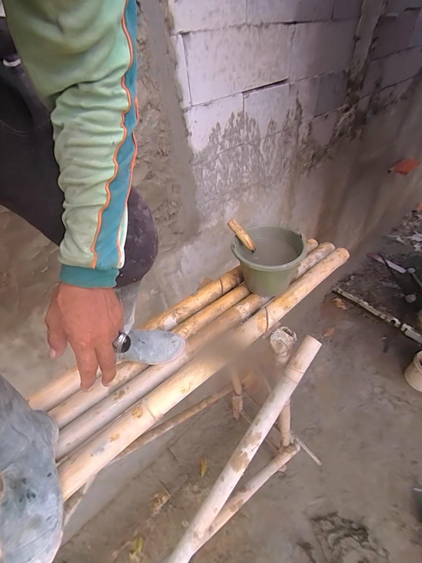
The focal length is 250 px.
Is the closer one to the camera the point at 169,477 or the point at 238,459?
the point at 238,459

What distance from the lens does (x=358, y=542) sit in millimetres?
1940

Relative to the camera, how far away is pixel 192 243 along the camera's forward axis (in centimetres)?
127.7

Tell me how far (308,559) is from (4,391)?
101.39 inches

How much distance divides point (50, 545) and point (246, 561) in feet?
7.68

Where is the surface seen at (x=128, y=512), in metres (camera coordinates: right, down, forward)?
(-0.686, 1.931, 2.128)

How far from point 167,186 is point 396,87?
217.2 cm

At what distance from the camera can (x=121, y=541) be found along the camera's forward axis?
2009 millimetres

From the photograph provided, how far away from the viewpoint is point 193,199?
1147 mm

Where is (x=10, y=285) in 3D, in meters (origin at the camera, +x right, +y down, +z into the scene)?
(-0.635, 0.013, 0.806)

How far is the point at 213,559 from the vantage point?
6.432ft

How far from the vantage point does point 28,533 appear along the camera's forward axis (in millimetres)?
441

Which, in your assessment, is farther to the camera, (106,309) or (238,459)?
(238,459)

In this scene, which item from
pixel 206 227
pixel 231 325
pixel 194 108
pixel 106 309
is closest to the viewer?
pixel 106 309

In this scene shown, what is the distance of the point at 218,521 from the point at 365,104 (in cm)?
259.6

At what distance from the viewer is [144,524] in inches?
82.20

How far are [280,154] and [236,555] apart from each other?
2.90 meters

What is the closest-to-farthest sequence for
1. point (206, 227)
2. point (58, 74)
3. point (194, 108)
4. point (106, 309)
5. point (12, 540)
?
point (58, 74), point (106, 309), point (12, 540), point (194, 108), point (206, 227)

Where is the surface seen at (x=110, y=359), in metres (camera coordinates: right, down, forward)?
(-0.142, 0.110, 0.360)

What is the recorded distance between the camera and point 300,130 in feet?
4.79

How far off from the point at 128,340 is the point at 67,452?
41.8 cm

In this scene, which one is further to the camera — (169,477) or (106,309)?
(169,477)

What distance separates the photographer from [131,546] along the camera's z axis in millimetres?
2006
